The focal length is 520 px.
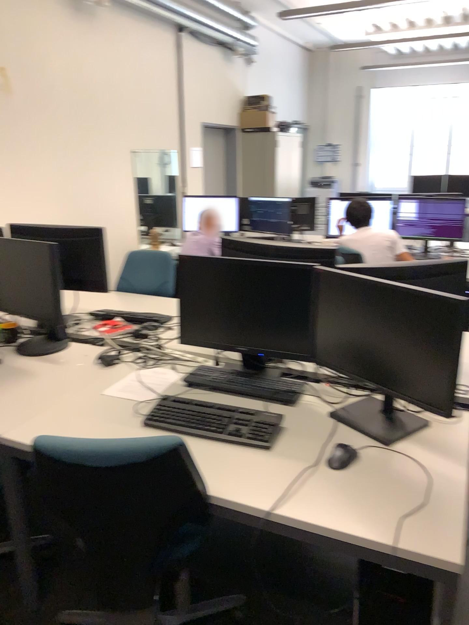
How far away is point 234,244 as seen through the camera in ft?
7.72

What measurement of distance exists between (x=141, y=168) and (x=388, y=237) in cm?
235

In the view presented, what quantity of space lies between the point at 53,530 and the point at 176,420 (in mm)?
941

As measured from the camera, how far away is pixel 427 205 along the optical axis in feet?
14.6

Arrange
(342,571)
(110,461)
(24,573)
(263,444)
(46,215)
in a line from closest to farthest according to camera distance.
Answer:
(110,461) → (263,444) → (24,573) → (342,571) → (46,215)

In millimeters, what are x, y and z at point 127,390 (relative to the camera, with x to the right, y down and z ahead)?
(-411, 329, 2012)

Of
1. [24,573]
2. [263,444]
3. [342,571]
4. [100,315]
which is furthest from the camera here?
[100,315]

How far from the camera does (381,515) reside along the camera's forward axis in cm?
130

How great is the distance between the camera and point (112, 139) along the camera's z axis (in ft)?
14.5

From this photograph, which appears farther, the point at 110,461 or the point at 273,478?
the point at 273,478

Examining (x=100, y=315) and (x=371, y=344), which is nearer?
(x=371, y=344)

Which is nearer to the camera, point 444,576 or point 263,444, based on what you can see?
point 444,576

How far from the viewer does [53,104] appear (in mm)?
3803

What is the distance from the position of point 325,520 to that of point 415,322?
64 cm

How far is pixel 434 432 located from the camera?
1680 mm

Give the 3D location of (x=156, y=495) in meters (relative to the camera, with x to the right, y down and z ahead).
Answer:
(-0.18, 0.45, 1.23)

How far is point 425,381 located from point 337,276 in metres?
0.46

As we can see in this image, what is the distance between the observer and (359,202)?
4617 mm

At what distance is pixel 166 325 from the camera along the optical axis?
2795 millimetres

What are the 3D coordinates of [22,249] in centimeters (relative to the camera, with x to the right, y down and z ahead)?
(-98, -26, 242)

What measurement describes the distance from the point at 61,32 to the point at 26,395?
300cm

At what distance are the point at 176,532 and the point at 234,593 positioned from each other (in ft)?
1.87

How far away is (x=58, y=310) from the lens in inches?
95.7
